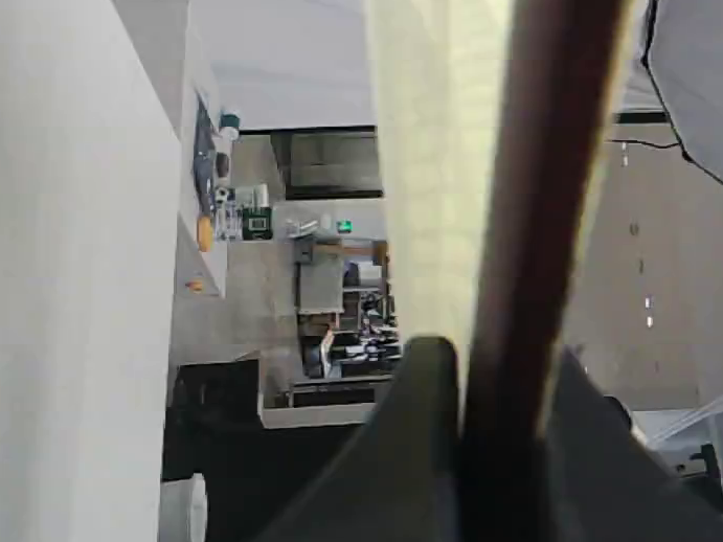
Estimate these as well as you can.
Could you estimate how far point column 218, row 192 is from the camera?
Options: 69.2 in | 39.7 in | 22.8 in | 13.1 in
69.2 in
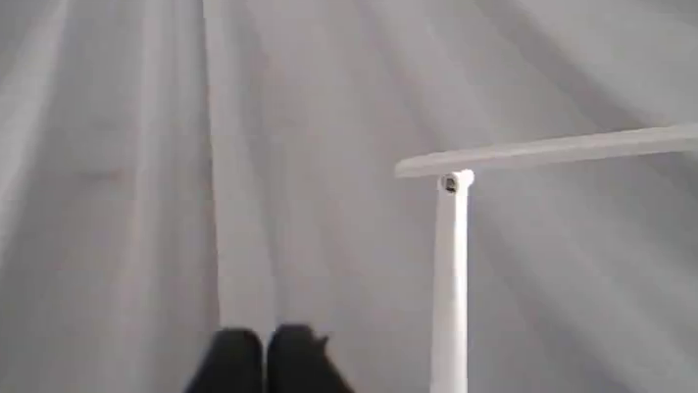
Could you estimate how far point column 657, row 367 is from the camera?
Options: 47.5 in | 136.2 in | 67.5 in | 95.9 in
67.5 in
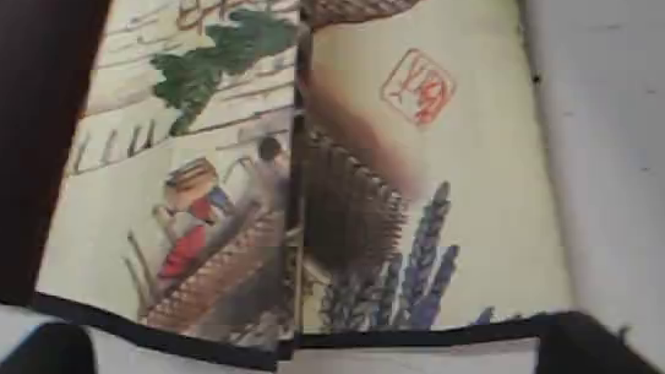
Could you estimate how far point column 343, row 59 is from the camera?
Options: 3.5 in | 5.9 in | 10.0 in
10.0 in
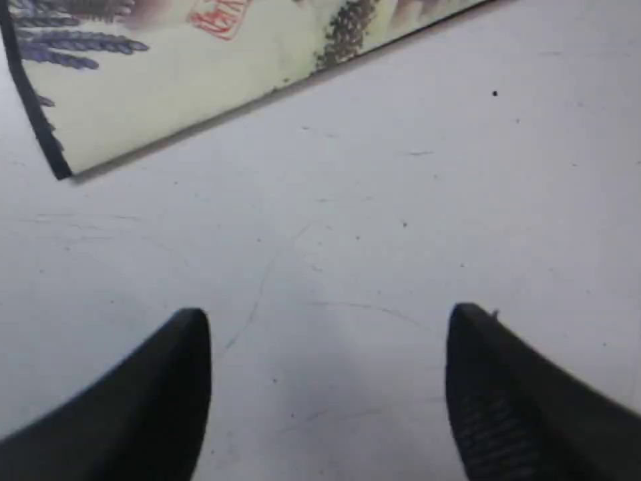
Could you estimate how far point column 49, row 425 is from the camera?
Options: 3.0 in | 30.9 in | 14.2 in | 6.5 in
3.0 in
